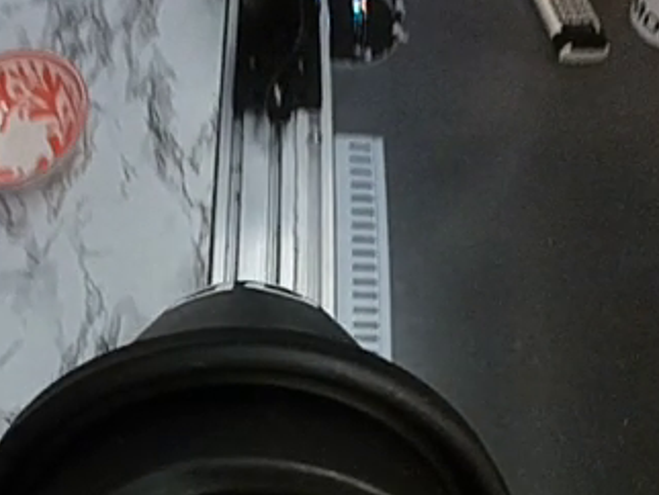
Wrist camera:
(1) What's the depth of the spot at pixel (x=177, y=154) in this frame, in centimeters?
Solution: 50.9 cm
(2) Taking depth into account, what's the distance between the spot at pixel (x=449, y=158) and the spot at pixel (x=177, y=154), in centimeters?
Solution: 21.2 cm
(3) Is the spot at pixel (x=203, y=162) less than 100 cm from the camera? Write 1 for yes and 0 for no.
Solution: 1
